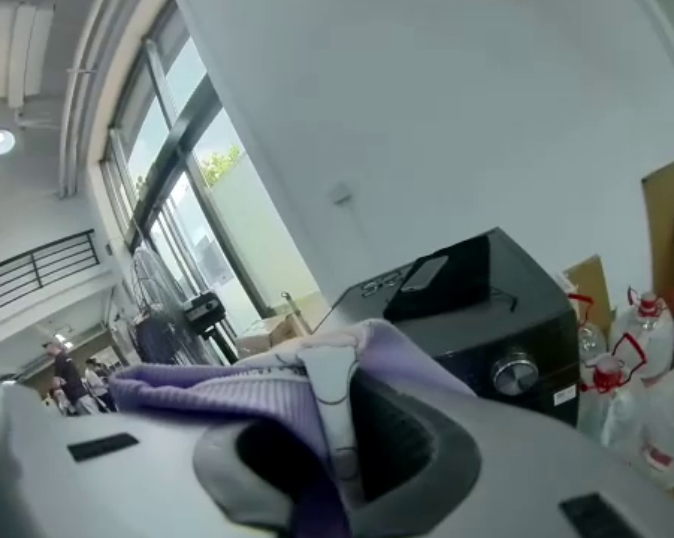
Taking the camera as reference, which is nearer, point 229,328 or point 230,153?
point 230,153

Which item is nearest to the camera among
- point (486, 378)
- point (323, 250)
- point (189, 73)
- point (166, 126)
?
point (486, 378)

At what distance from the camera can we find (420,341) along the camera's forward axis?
1.166 feet

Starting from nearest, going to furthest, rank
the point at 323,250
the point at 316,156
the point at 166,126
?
the point at 316,156, the point at 323,250, the point at 166,126

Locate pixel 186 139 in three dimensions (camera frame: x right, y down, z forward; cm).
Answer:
(-140.7, -118.4, 167.7)

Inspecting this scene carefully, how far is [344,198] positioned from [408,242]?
1.214ft

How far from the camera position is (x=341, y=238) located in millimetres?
1127

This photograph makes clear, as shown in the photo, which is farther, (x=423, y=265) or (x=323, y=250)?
(x=323, y=250)

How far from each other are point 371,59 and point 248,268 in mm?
1774

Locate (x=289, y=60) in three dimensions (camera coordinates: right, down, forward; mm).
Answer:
(-246, -1048, 867)

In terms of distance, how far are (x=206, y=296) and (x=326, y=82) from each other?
3.709 ft

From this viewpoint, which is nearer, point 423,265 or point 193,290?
point 423,265

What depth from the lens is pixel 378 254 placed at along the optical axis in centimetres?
107.4

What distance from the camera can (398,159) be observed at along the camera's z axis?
87.7 cm

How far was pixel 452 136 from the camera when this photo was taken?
2.482 feet

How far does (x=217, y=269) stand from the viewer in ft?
7.053

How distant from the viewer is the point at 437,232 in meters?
0.923

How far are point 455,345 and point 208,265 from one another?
2.442 m

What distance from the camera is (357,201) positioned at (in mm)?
1021

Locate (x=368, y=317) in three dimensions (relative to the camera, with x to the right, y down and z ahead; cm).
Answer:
(7.9, 12.3, 56.1)

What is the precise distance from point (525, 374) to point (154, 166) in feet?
10.011

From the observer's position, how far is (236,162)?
1.608 metres

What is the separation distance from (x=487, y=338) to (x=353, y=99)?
103.3 centimetres
